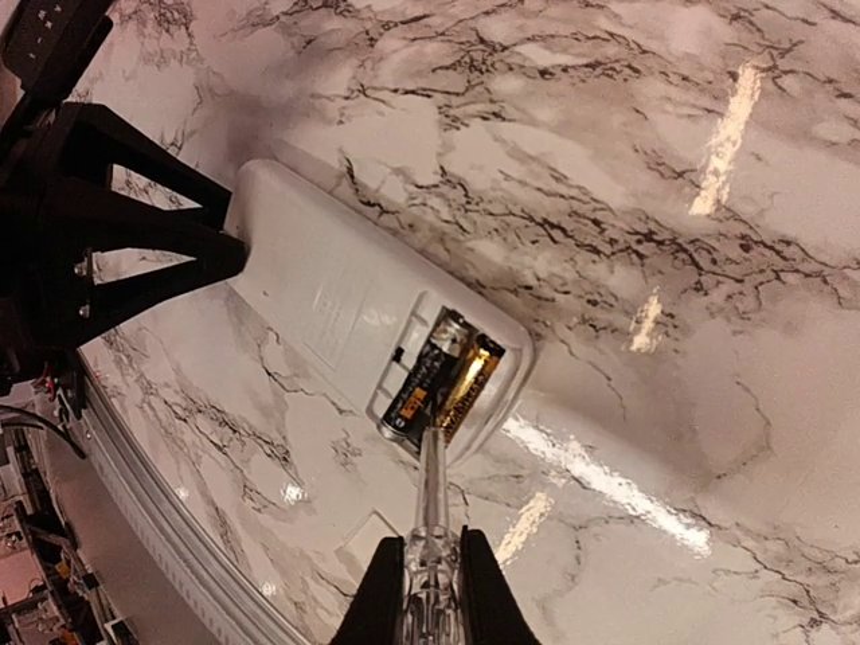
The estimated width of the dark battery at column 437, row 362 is 11 millimetres.
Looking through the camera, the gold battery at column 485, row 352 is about 124 millimetres away.
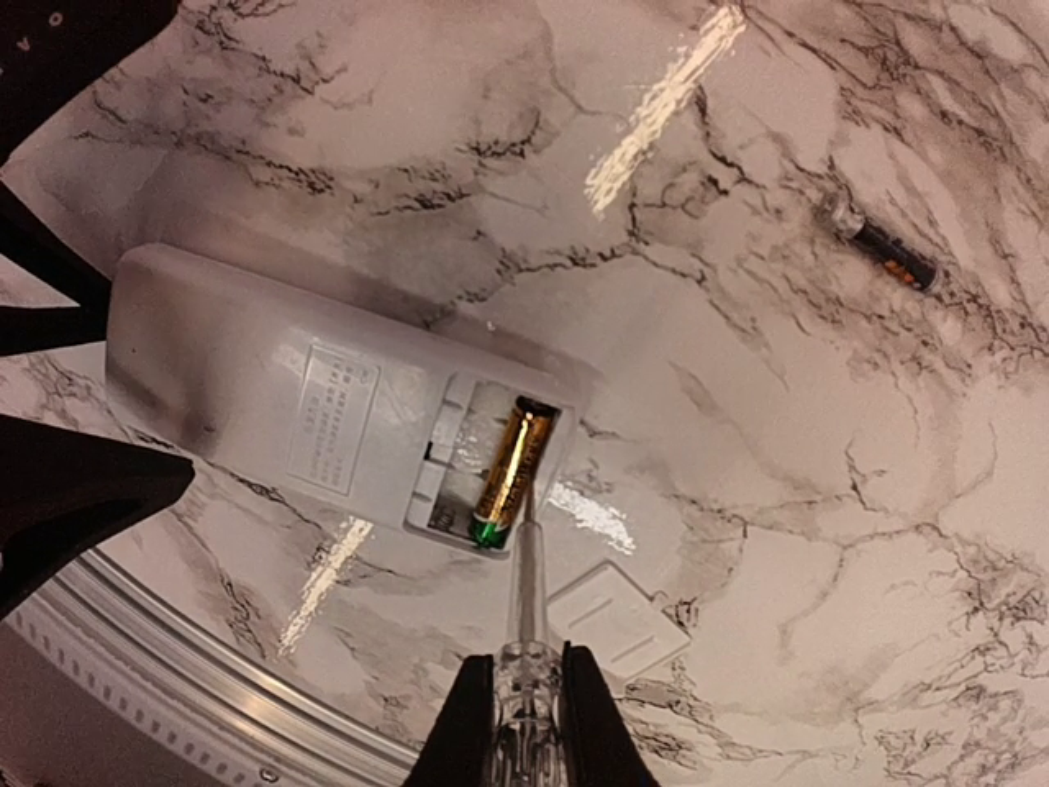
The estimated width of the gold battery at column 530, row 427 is 11 millimetres.
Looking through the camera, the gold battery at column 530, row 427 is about 138 millimetres away.
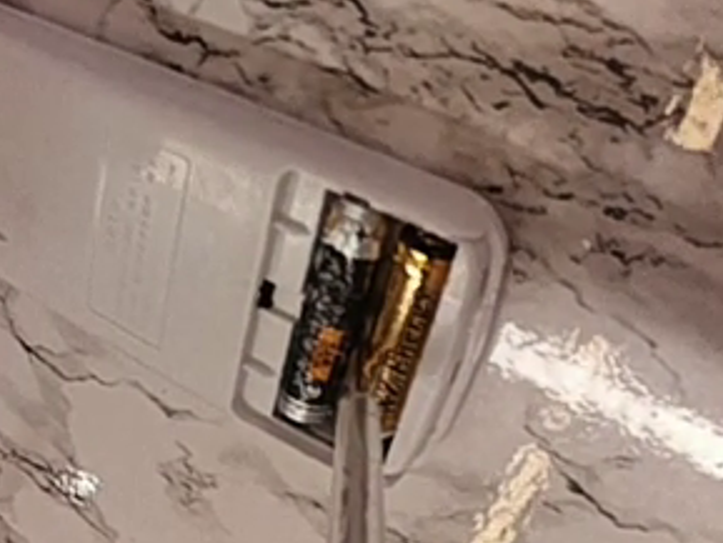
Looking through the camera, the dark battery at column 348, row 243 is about 130 millimetres away.
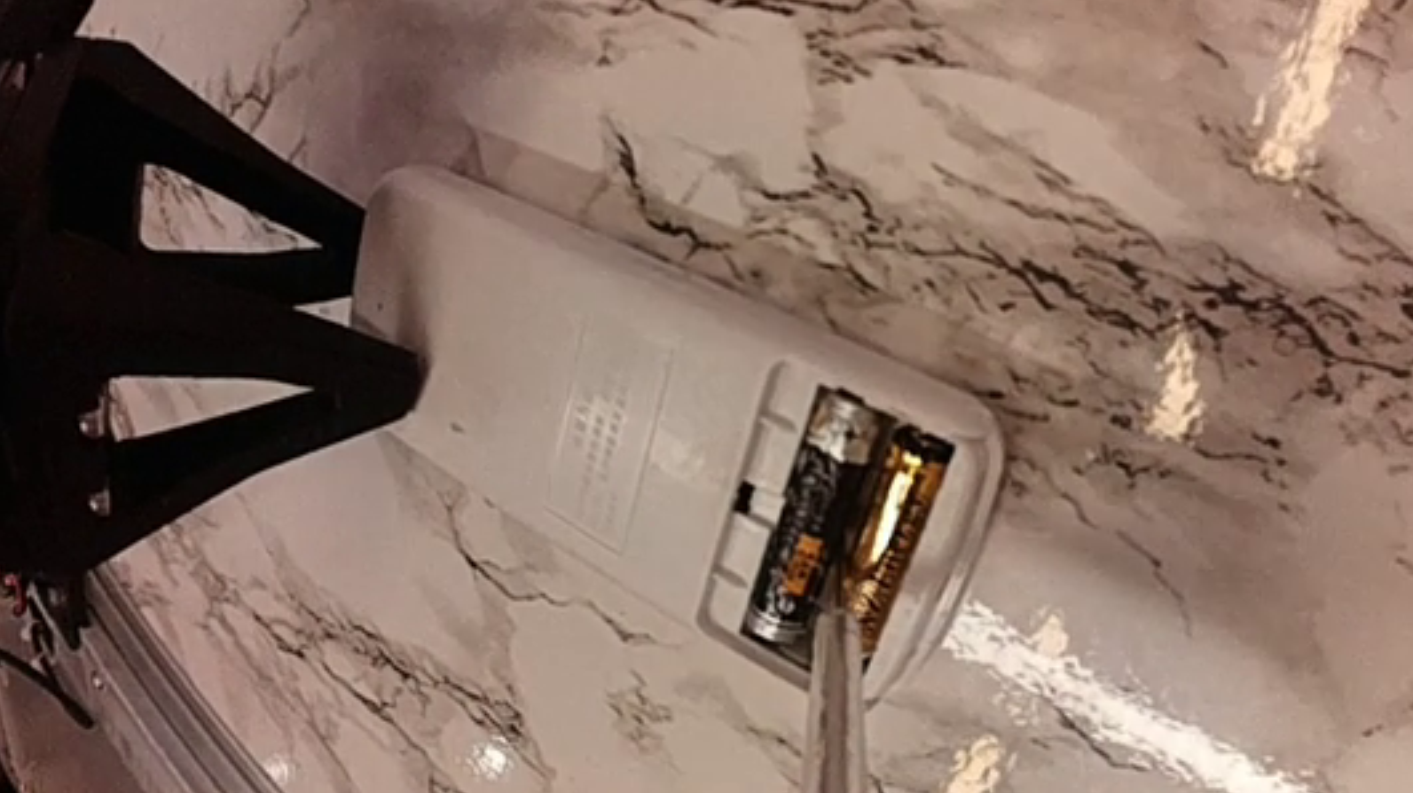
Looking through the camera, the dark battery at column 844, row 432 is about 130 millimetres away.
